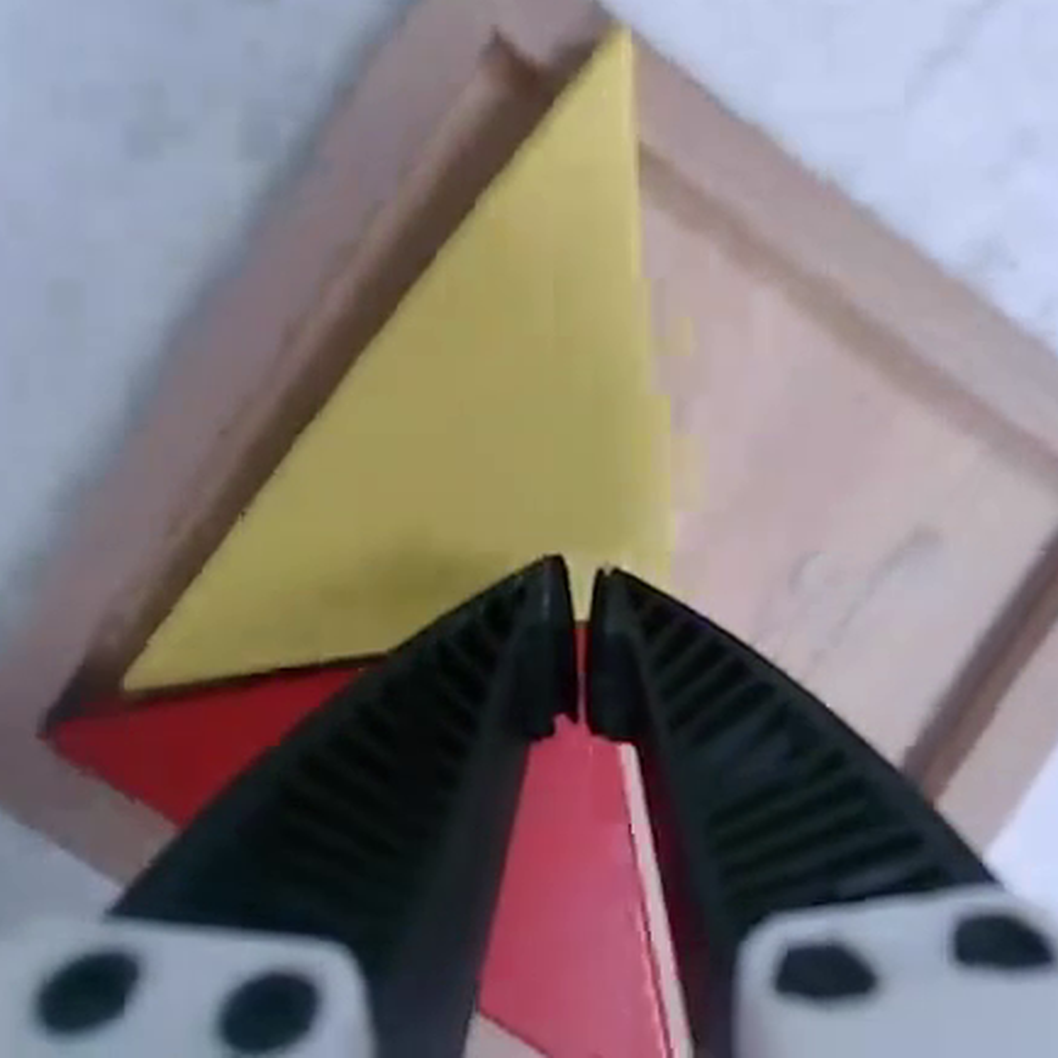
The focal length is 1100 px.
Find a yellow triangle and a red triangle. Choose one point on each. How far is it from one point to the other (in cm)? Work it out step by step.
Yellow triangle: pixel (493, 435), depth ≈ 14.2 cm
Red triangle: pixel (569, 983), depth ≈ 14.7 cm
Difference across the image ≈ 7.3 cm
Depth difference = 14.7 - 14.2 = 0.5 cm
Straight-line distance = √(difference across the image² + depth difference²) = √(7.3² + 0.5²) = 7.3 cm
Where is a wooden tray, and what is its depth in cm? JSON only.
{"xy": [927, 515], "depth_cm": 15.0}
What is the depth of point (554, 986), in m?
0.146
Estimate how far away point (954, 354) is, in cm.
14.6
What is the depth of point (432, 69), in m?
0.138
